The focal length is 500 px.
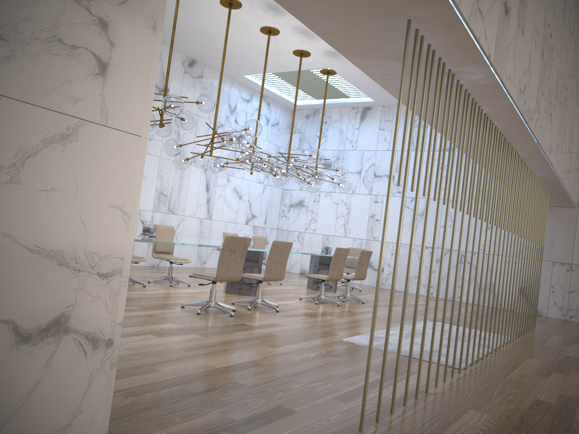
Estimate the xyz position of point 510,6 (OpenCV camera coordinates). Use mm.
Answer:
(1746, -1665, 3965)

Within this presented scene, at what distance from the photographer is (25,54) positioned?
88 cm

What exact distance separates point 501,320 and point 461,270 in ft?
9.96

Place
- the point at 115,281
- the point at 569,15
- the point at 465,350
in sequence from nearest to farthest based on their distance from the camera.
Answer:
the point at 115,281 < the point at 465,350 < the point at 569,15

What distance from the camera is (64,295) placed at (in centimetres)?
98

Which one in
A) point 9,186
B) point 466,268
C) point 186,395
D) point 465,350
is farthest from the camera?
point 466,268

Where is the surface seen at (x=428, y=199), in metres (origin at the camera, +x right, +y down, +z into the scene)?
(0.99, -0.12, 3.55)

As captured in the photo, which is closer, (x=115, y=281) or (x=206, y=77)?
(x=115, y=281)

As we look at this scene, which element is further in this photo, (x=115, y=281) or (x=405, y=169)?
(x=405, y=169)

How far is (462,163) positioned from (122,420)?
3162 mm

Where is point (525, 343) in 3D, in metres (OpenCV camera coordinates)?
(3.30, 1.77, 7.03)

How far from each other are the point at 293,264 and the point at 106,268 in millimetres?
14099

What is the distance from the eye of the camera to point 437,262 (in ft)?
41.7

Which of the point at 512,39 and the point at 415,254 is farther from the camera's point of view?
the point at 415,254

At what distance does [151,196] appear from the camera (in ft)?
37.1

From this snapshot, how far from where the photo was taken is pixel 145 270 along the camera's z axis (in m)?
10.3

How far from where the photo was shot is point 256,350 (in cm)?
458

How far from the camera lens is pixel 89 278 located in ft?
3.34

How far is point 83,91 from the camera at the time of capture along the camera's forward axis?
98 cm

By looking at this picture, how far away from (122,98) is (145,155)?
0.43 ft

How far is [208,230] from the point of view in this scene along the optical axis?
42.5 feet

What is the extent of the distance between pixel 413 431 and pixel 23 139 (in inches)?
112

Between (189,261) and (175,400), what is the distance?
19.1 ft
